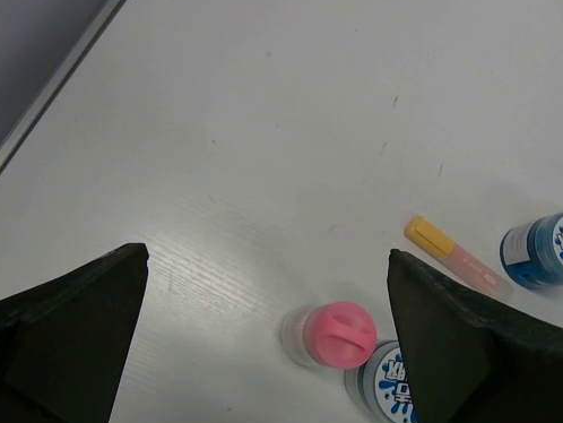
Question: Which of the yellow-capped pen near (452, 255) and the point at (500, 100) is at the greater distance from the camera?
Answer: the point at (500, 100)

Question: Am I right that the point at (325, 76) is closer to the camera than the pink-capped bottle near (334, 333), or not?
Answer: no

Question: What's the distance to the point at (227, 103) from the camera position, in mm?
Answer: 439 mm

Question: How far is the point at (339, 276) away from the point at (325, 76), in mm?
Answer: 209 mm

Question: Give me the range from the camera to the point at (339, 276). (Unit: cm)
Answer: 41.2 cm

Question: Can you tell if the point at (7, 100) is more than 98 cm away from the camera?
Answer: no

